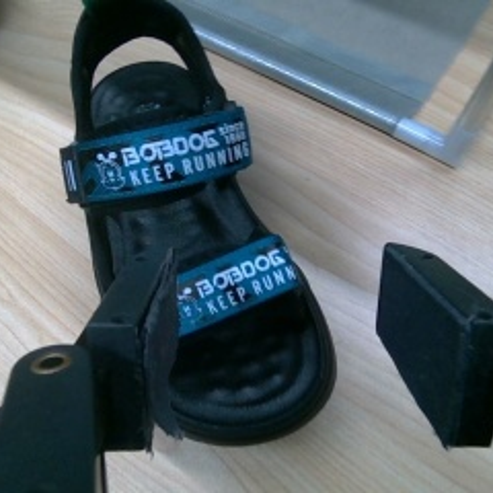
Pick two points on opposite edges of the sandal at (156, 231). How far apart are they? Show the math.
Actual span: about 6.6 cm
Edge pixels: (92, 256), (244, 197)
Span in pixels = sqrt((244 - 92)^2 + (256 - 197)^2) = 163 px
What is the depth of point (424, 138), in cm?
22.2
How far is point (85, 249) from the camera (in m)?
0.220
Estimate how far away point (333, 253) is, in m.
0.210
